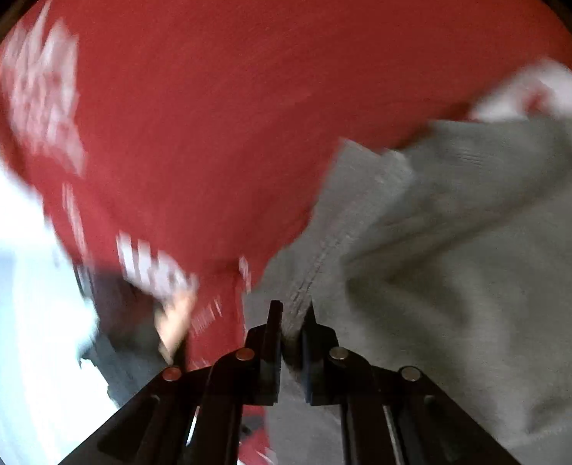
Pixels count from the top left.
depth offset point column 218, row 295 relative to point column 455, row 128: 38.7 cm.
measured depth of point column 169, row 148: 19.2 cm.
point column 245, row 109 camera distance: 15.0 cm.
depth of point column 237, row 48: 11.1 cm.
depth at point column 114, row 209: 33.9 cm.
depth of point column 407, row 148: 16.9 cm.
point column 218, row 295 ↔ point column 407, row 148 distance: 48.2 cm.
